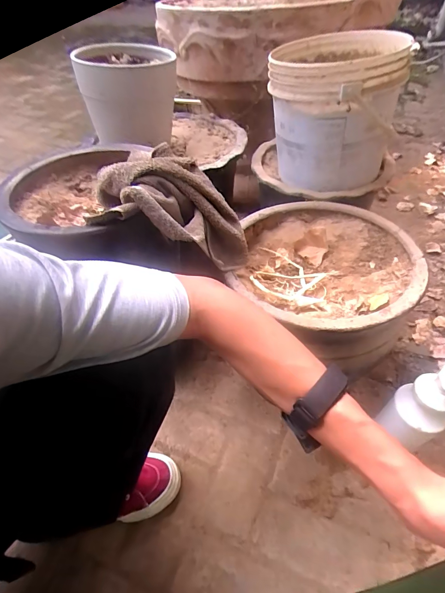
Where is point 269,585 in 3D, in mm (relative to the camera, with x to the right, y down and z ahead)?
(75, 459, 534)

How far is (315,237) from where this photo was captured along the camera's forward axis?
2.066 ft

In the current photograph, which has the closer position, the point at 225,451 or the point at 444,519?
the point at 444,519

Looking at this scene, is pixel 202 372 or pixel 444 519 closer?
pixel 444 519

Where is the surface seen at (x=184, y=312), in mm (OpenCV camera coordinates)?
(-36, 15, 319)

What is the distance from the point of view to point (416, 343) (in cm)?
82.7

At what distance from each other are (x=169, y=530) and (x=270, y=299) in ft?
1.457

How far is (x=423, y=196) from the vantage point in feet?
4.033

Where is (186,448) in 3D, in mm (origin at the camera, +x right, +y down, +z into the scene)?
(-73, 310, 686)

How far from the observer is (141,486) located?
1.925 feet

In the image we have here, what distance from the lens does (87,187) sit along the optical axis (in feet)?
1.966

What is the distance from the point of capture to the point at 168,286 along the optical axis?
12.77 inches

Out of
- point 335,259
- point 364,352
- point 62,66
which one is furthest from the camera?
point 62,66

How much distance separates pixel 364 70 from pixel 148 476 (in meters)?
0.757

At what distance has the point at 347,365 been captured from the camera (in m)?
0.529

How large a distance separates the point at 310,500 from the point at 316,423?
40.1 centimetres

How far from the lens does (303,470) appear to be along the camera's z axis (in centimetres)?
64.6

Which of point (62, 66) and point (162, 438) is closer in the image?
point (162, 438)

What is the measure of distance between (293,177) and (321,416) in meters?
0.565

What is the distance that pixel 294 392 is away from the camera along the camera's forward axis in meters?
0.314

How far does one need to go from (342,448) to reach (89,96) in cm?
71.8

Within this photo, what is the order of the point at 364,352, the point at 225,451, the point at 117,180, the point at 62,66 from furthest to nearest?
1. the point at 62,66
2. the point at 225,451
3. the point at 364,352
4. the point at 117,180

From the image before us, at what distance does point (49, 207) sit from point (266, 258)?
38.9cm
